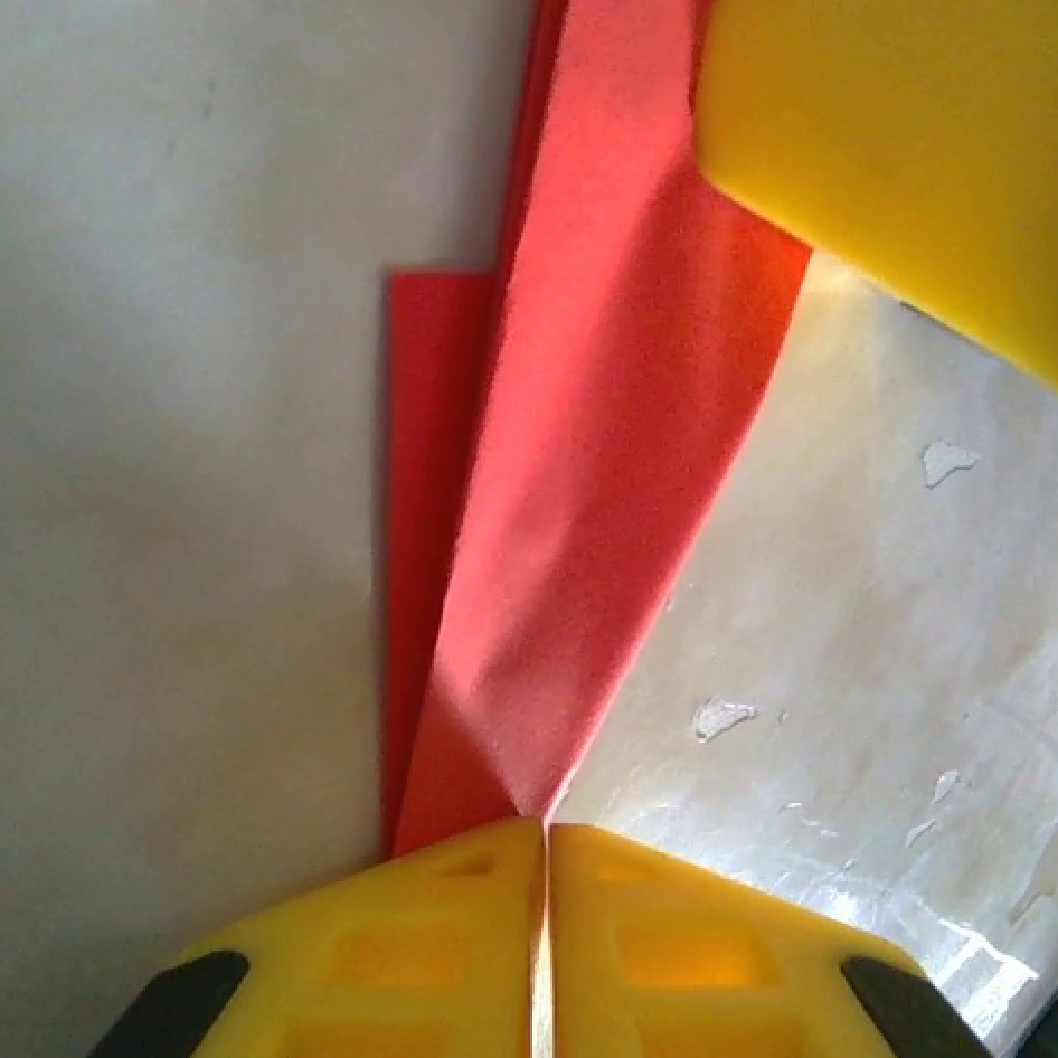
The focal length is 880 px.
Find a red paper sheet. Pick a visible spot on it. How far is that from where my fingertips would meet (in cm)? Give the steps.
Where the fingertips would meet: pixel (543, 865), depth ≈ 9.4 cm
Red paper sheet: pixel (647, 303), depth ≈ 7.9 cm
Ahead = object depth − fingertip depth = 7.9 − 9.4 = -1.5 cm
Right of the fingertips ≈ 0.9 cm
Down from the fingertips ≈ -5.6 cm
Total distance = √(ahead² + right² + down²) = √((-1.5)² + 0.9² + (-5.6)²) = 5.9 cm
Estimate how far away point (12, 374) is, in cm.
5.2
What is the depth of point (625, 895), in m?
0.073
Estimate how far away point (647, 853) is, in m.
0.082
